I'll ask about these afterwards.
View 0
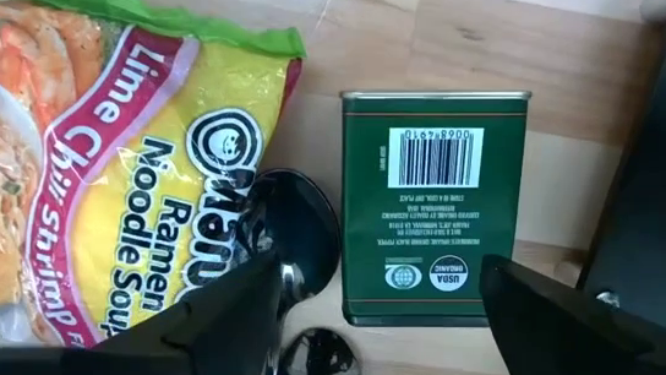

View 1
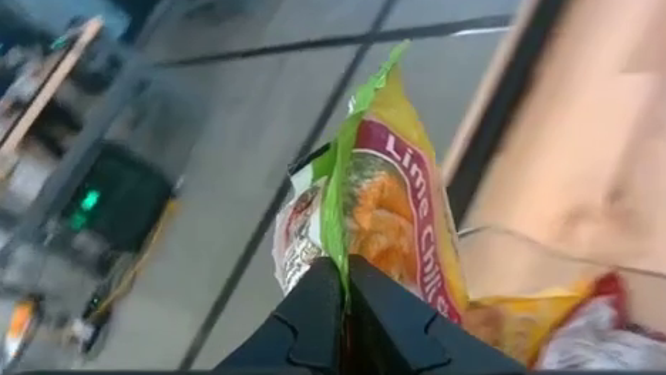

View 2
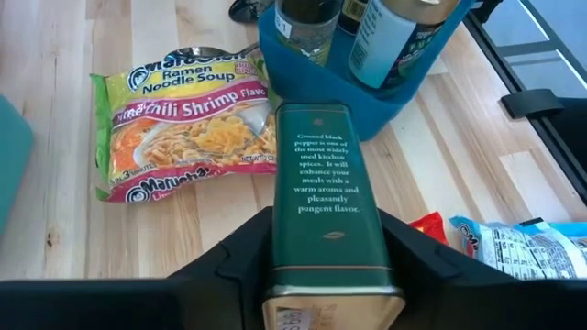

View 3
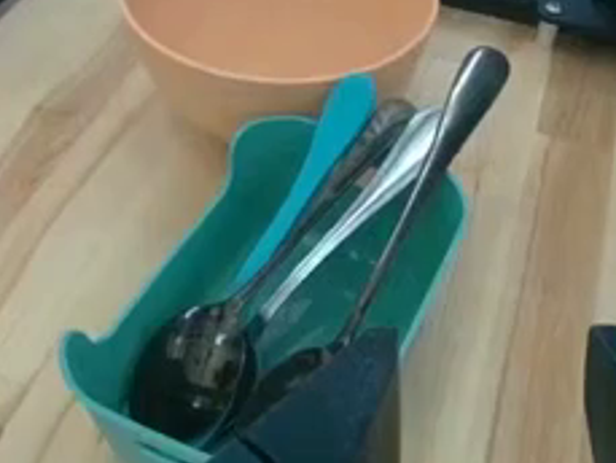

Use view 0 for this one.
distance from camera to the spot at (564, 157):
15.4 centimeters
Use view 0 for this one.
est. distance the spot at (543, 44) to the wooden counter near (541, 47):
0.1 centimeters
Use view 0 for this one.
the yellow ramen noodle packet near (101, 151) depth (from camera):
12.0 centimeters
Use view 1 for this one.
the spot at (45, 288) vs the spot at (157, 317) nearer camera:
The spot at (157, 317)
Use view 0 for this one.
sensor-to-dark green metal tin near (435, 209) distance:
12.8 centimeters
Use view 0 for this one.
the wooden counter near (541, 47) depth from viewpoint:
14.5 centimeters
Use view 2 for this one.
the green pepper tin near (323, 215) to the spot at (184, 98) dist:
17.3 centimeters
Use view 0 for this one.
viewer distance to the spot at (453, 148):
12.3 centimeters
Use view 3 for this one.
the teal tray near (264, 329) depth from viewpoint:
34.3 centimeters
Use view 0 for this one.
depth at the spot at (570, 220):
16.0 centimeters
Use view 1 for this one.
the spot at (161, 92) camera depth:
330.0 centimeters
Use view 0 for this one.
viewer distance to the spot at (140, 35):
12.4 centimeters
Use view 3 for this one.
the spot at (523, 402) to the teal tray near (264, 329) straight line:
10.9 centimeters
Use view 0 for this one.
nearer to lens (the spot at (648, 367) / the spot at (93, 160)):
The spot at (648, 367)
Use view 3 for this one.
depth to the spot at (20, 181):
43.0 centimeters
